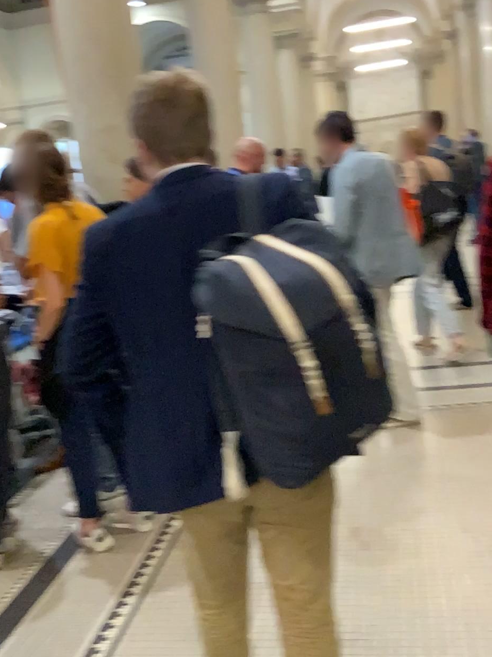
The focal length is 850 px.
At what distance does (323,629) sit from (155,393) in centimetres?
64

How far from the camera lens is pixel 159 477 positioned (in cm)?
176

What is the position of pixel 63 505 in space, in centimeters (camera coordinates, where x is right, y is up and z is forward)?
(-92, -89, 423)

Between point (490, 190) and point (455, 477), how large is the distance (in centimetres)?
157

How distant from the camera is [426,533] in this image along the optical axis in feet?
11.2

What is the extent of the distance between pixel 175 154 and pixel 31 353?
2.01 meters

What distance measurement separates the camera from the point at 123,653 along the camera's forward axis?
275cm

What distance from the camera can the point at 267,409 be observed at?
1.60 meters

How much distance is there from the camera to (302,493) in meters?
1.80

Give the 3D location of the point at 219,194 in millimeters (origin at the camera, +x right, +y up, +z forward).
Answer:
(-56, 279, 1788)

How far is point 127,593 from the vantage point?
3.19 metres

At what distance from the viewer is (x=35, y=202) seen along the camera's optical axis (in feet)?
12.7

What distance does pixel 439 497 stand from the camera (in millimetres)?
3776

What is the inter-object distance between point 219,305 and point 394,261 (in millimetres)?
3331

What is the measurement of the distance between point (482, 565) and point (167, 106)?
82.8 inches

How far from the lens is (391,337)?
493 centimetres

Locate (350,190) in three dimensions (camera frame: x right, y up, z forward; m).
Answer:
(0.55, 0.73, 4.57)
